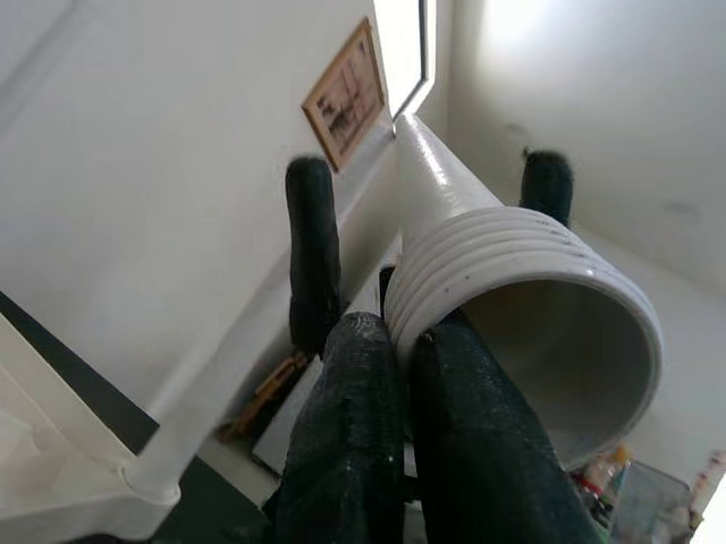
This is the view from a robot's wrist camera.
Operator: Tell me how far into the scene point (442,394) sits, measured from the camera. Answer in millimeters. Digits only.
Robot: 65
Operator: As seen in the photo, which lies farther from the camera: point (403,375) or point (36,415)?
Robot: point (36,415)
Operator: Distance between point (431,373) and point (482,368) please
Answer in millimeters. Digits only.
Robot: 7
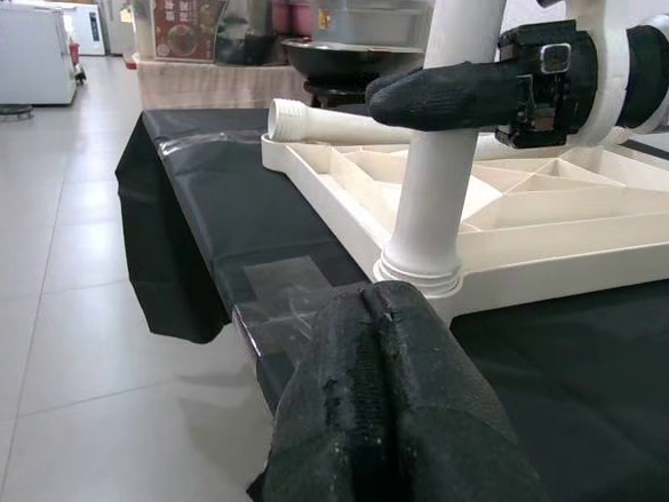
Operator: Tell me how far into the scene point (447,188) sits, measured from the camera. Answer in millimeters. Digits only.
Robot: 256
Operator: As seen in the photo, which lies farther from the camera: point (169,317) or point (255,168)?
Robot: point (169,317)
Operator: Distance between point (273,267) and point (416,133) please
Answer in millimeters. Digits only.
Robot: 160
